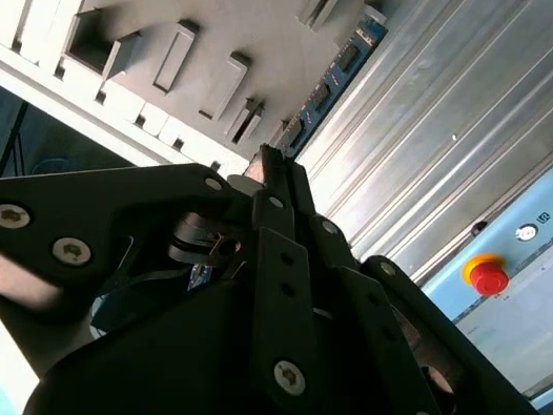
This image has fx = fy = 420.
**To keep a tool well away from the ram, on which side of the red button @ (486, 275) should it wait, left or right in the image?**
right

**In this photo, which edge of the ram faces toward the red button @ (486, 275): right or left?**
right

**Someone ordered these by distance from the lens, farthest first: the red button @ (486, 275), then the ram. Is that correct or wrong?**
correct

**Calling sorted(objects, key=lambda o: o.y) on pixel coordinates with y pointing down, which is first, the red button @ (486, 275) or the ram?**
the ram

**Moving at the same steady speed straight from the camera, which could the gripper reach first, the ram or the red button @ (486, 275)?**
the ram

